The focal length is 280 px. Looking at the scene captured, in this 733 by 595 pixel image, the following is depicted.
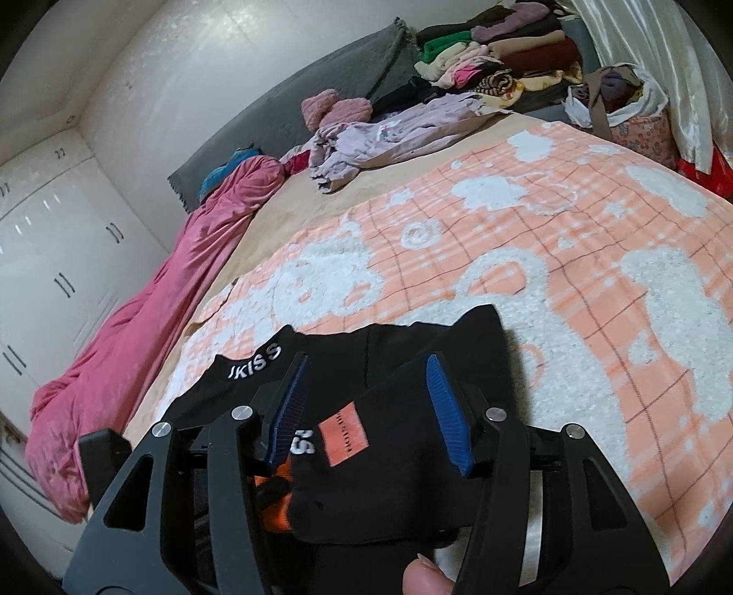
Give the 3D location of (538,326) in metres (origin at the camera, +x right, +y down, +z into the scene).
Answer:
(0.137, 0.028, 0.194)

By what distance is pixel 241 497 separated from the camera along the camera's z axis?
44 millimetres

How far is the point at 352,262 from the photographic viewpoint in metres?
0.42

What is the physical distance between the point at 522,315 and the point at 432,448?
0.424 feet

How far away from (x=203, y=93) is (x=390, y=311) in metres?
2.44

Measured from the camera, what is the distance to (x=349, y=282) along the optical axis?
0.38 m

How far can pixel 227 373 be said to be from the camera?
348 mm

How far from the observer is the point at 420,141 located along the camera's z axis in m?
0.64

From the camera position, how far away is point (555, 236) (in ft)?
0.80

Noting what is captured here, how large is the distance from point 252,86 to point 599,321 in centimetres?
234.9

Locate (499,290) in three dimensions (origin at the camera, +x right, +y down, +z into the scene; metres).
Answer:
(0.123, -0.001, 0.243)

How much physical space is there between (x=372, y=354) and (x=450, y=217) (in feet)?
0.76

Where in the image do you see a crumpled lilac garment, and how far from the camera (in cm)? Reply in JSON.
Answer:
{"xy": [390, 133], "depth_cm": 80.9}

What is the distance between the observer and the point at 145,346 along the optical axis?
60.5 cm

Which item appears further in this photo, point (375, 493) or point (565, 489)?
point (375, 493)

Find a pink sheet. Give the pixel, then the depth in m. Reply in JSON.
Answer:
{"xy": [138, 330], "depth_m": 0.630}

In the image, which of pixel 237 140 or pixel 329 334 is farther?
pixel 237 140

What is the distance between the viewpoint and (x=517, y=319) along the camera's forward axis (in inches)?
8.28

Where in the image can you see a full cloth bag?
(632, 115)
